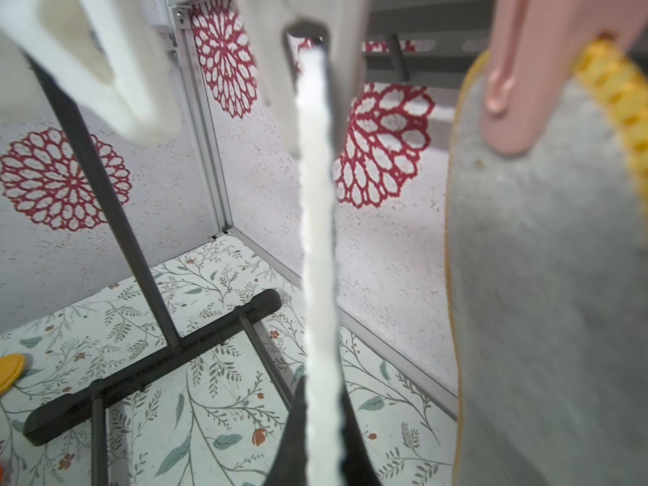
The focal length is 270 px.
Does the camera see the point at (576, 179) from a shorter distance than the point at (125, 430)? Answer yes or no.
Yes.

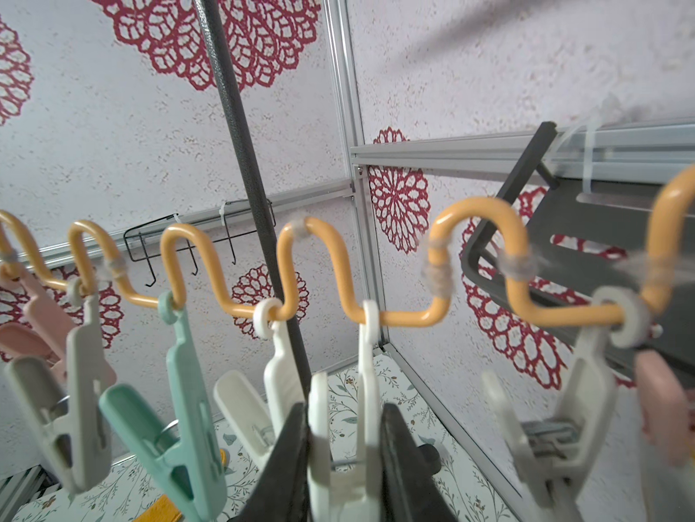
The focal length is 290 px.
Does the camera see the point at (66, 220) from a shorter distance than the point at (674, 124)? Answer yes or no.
No.

